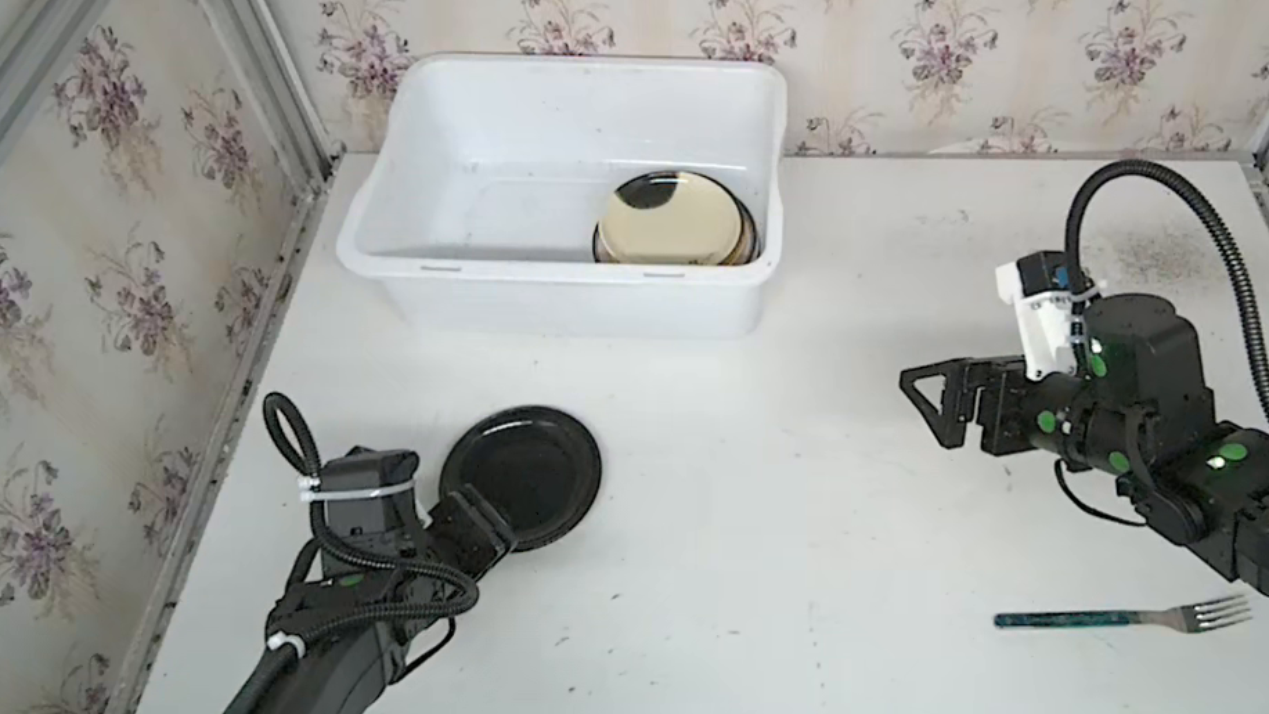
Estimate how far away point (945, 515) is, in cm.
95.2
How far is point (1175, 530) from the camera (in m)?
0.60
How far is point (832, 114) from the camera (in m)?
1.26
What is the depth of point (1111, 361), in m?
0.64
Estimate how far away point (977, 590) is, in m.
0.89
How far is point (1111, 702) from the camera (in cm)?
84.1
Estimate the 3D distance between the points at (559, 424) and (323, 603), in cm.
35.3
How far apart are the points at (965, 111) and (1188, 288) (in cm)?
33.6
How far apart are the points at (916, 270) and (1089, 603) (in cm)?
40.4
